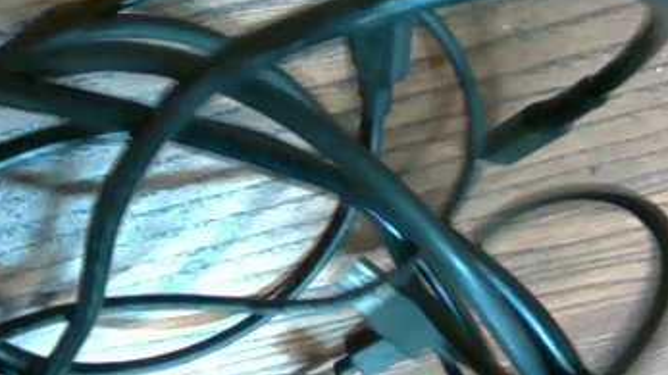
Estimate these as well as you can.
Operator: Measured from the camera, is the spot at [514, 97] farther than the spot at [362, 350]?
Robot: no
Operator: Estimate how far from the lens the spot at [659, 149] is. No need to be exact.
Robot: 8 inches
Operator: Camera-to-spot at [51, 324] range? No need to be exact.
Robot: 6 inches
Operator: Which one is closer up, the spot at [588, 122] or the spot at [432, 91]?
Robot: the spot at [432, 91]
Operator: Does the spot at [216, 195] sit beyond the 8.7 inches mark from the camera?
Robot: no
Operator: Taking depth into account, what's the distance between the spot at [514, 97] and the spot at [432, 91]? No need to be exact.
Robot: 1 inch
